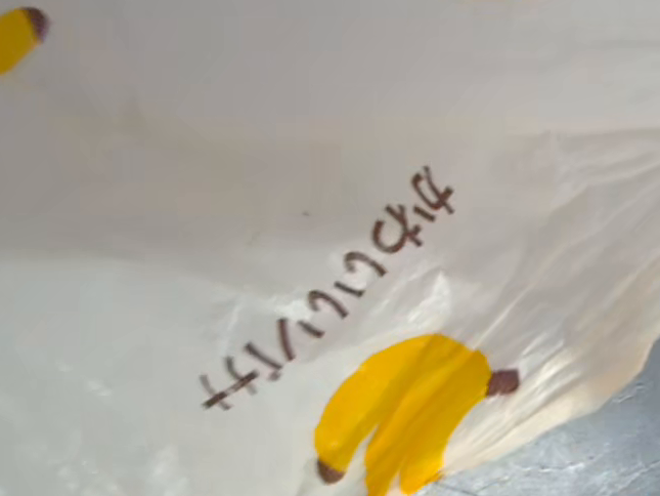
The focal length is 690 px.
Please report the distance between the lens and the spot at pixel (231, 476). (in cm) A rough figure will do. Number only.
21
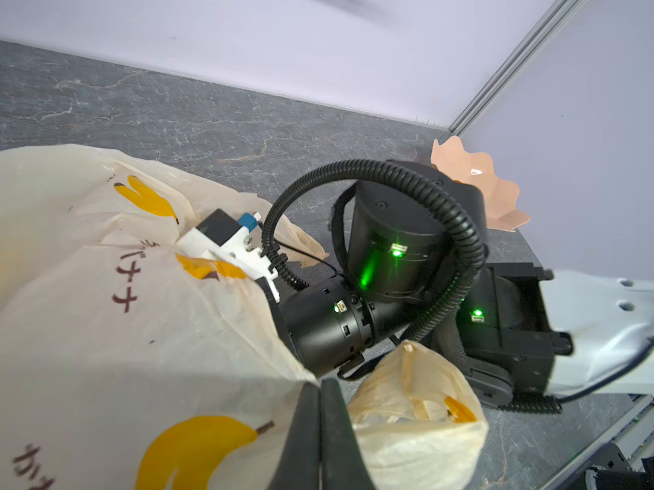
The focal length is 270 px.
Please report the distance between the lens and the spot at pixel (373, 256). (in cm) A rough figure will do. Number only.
15
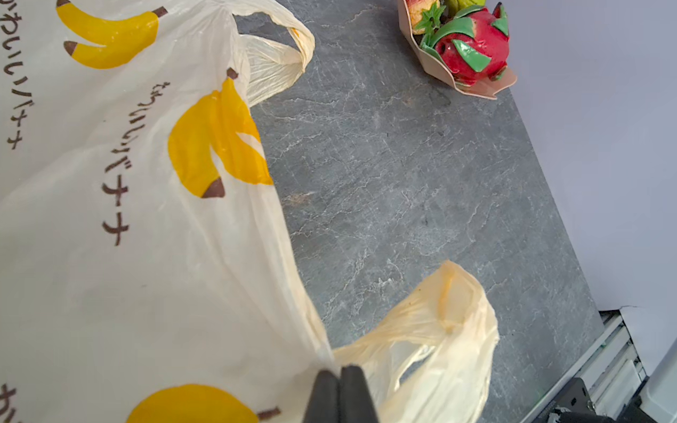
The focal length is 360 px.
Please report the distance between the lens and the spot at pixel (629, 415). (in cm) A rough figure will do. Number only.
38
